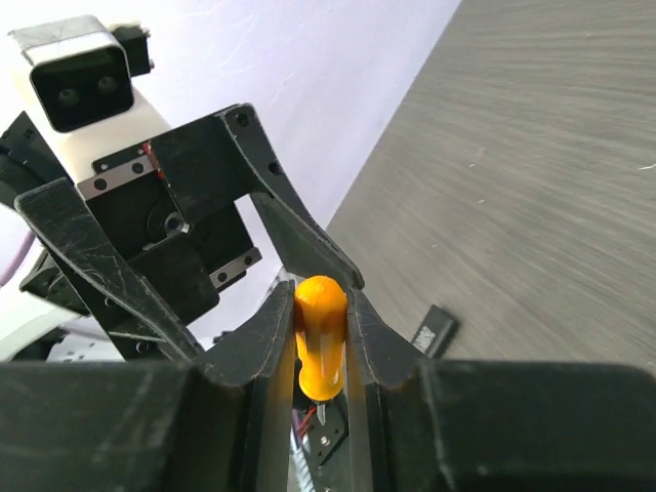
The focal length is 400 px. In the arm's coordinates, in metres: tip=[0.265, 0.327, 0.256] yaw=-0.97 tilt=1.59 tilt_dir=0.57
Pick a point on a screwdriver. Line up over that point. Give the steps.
Screwdriver: at (320, 297)
Spot straight below the gripper: (625, 421)
Error right in the image ≈ 0.016 m (as if seen from straight overhead; perspective puts the point's pixel left of the landing spot)
Error up in the image ≈ -0.016 m (as if seen from straight overhead; perspective puts the point's pixel above the landing spot)
Image right, in the arm's axes = (cos(yaw), sin(yaw)) = (cos(-0.97), sin(-0.97)) = (0.565, -0.825)
Image up, in the arm's axes = (-sin(yaw), cos(yaw)) = (0.825, 0.565)
Move = error right × image right + error up × image up = 0.016 × (0.565, -0.825) + (-0.016) × (0.825, 0.565) = (-0.004, -0.022) m
Goal = tip + move = (0.265, 0.327) + (-0.004, -0.022) = (0.261, 0.305) m
Length of the move = √((-0.004)² + (-0.022)²) = 0.022 m
Already lined up (within 0.02 m)? 0.022 ≥ 0.02, so no
